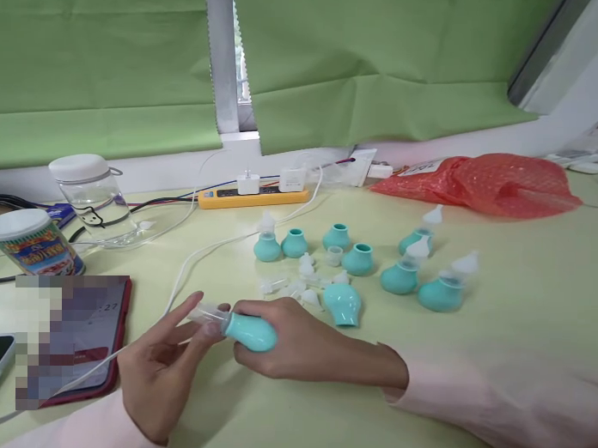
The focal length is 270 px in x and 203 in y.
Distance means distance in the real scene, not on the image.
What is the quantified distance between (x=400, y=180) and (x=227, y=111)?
1.331 ft

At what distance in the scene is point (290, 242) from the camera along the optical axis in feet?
1.29

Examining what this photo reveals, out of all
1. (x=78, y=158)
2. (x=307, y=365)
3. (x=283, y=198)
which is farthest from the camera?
(x=283, y=198)

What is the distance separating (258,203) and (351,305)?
304 millimetres

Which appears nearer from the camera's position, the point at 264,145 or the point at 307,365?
the point at 307,365

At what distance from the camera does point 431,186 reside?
22.70 inches

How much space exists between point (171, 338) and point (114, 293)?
0.16m

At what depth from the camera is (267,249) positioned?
38.3 cm

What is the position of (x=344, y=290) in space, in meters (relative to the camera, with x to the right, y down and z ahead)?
(0.046, 0.097, 0.327)

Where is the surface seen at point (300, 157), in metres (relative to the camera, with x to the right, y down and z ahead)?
(-0.002, -0.193, 0.608)

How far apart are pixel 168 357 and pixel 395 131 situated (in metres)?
0.67

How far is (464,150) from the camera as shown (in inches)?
29.55

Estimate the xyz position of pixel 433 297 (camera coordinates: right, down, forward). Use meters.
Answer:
(0.138, 0.104, 0.341)

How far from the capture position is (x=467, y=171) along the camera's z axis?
20.44 inches

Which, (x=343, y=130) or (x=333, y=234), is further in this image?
(x=343, y=130)

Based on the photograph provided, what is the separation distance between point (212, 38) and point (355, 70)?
0.882 feet

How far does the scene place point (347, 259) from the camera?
1.254 feet

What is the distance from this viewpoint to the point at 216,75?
1.664ft

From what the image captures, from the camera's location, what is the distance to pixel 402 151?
2.387ft

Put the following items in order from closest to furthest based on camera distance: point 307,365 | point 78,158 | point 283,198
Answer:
1. point 307,365
2. point 78,158
3. point 283,198

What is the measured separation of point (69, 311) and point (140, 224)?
0.22 m

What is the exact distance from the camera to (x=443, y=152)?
29.22 inches

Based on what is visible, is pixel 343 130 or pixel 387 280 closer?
pixel 387 280
